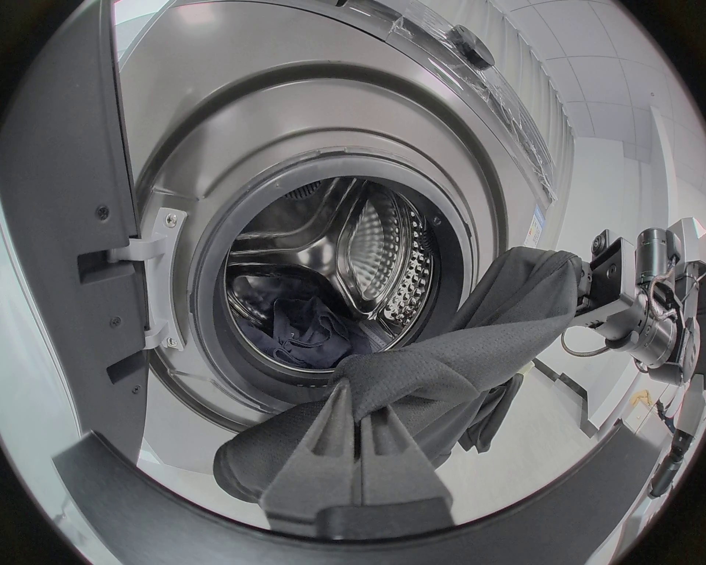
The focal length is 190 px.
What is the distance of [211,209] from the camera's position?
4.47 inches

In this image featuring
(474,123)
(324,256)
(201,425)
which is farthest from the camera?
(324,256)

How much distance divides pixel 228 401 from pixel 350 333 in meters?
0.300

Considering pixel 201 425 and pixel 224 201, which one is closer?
pixel 224 201

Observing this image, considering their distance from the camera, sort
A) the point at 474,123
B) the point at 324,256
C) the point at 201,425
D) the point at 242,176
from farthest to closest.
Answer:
the point at 324,256, the point at 201,425, the point at 474,123, the point at 242,176

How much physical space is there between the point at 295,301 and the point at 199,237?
361 mm

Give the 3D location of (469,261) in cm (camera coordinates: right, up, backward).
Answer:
(14.2, 2.5, -20.8)

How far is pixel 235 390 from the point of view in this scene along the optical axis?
6.85 inches

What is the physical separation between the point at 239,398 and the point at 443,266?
12.20 inches

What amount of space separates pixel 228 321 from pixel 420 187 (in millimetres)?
251

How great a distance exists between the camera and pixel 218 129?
0.093 m

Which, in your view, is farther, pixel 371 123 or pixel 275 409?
pixel 275 409

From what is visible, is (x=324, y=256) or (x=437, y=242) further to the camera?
(x=324, y=256)

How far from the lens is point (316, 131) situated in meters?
0.117

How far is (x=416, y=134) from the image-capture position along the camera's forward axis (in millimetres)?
139

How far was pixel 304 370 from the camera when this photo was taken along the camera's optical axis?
11.46 inches

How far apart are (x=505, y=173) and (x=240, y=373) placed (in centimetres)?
38.5

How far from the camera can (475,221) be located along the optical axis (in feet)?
0.650

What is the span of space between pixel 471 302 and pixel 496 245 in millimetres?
145

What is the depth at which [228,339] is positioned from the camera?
18.3 cm

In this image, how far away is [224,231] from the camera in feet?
0.394

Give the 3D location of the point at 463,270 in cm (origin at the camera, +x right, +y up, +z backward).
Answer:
(13.4, 1.4, -21.0)

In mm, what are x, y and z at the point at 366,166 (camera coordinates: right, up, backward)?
(11, 89, -133)
